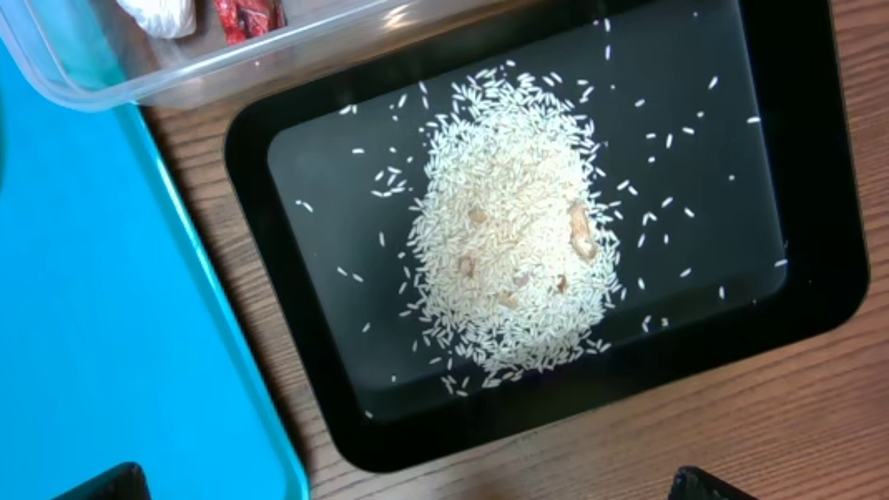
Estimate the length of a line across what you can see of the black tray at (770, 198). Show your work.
Real span: about 28.1 cm
Edges: (280, 297), (843, 112)
Apparent span = sqrt((843 - 280)^2 + (297 - 112)^2) = 593 px
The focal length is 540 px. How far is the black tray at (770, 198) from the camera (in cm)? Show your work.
Depth = focal length * real span / apparent span = 540 * 28.1 / 593 = 25.6 cm
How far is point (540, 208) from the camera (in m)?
0.278
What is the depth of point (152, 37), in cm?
25.7
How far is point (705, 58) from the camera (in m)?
0.268
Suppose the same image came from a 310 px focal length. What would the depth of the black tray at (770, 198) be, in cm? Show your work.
Depth = focal length * real span / apparent span = 310 * 28.1 / 593 = 14.7 cm
